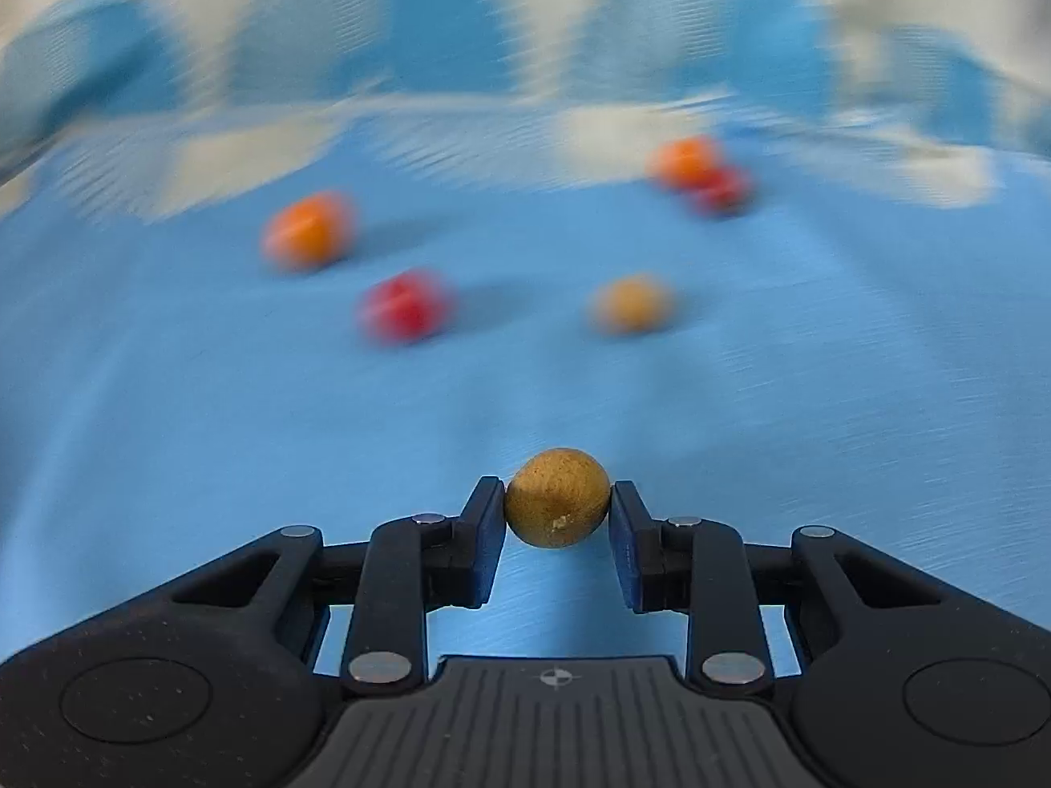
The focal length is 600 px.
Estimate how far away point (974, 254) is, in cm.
34.0
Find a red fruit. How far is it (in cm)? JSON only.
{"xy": [406, 305], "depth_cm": 24.5}
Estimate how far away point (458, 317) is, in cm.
26.7
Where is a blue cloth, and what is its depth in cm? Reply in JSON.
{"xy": [165, 458], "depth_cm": 19.5}
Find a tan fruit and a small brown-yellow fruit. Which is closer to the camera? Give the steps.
Tan fruit: at (634, 303), depth ≈ 25.9 cm
Small brown-yellow fruit: at (558, 498), depth ≈ 13.2 cm
Depths: 13.2 < 25.9
Answer: small brown-yellow fruit
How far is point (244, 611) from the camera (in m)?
0.064
